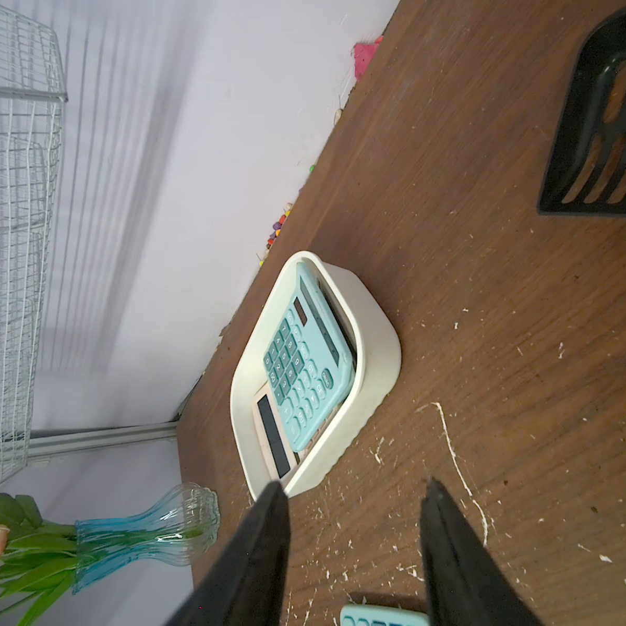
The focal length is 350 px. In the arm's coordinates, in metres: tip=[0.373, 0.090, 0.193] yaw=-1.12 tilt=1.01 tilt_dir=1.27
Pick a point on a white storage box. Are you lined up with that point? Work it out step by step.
White storage box: at (373, 337)
Where the gripper would land, going straight down: (583, 426)
Error right in the picture ~ -0.133 m
Error up in the picture ~ 0.054 m
Picture right, in the arm's axes = (cos(yaw), sin(yaw)) = (cos(-1.12), sin(-1.12)) = (0.436, -0.900)
Picture up, in the arm's axes = (-sin(yaw), cos(yaw)) = (0.900, 0.436)
Move = error right * picture right + error up * picture up = -0.133 * (0.436, -0.900) + 0.054 * (0.900, 0.436) = (-0.009, 0.143) m
Target = tip + move = (0.373, 0.090) + (-0.009, 0.143) = (0.364, 0.233) m
Distance to move = sqrt((-0.009)**2 + 0.143**2) = 0.143 m
Lined up (within 0.02 m)? 0.143 >= 0.02, so no
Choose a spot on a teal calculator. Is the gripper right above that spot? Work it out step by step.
Teal calculator: at (308, 359)
Where the gripper would land, going straight down: (583, 426)
Error right in the picture ~ -0.211 m
Error up in the picture ~ 0.038 m
Picture right, in the arm's axes = (cos(yaw), sin(yaw)) = (cos(-1.12), sin(-1.12)) = (0.436, -0.900)
Picture up, in the arm's axes = (-sin(yaw), cos(yaw)) = (0.900, 0.436)
Move = error right * picture right + error up * picture up = -0.211 * (0.436, -0.900) + 0.038 * (0.900, 0.436) = (-0.058, 0.206) m
Target = tip + move = (0.373, 0.090) + (-0.058, 0.206) = (0.315, 0.296) m
Distance to move = sqrt((-0.058)**2 + 0.206**2) = 0.214 m
Lined up (within 0.02 m)? 0.214 >= 0.02, so no
